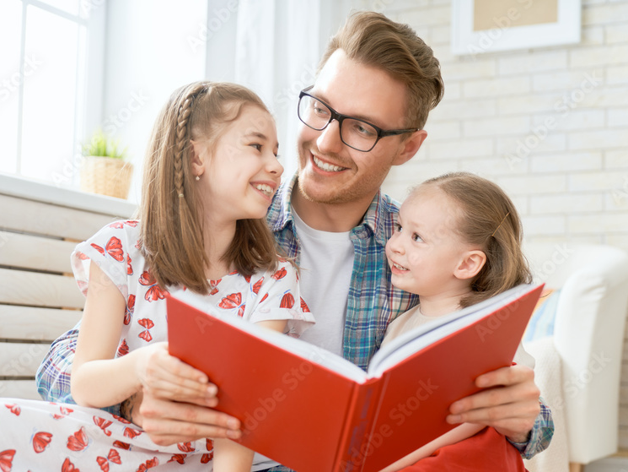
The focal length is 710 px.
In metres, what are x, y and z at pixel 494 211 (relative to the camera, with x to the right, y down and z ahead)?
(0.35, -0.05, 1.38)

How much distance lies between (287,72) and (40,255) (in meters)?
1.30

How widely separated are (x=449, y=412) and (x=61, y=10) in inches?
83.5

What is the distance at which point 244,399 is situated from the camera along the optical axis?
0.92m

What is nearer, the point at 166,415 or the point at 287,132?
the point at 166,415

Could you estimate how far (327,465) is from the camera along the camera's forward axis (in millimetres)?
923

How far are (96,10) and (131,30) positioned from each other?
142 mm

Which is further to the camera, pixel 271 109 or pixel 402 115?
pixel 271 109

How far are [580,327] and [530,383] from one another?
1.51 meters

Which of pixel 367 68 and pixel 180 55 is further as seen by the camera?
pixel 180 55

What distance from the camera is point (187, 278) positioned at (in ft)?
4.08

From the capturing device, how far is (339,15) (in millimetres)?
3552

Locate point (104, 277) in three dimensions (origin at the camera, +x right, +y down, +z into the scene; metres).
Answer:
(-0.35, 0.07, 1.20)

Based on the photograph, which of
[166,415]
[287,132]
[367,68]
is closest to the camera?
[166,415]

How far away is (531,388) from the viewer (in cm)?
109

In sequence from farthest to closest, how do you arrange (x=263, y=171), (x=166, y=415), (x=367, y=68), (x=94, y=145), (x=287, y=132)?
(x=287, y=132) → (x=94, y=145) → (x=367, y=68) → (x=263, y=171) → (x=166, y=415)

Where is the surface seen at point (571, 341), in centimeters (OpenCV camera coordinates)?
(90, 37, 247)

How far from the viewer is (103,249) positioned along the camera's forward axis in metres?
1.21

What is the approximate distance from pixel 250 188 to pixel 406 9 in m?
2.53

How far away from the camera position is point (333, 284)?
1.54m

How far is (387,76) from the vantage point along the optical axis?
1.59m

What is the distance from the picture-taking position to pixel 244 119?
1.33m

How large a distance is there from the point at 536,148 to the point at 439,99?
5.29ft
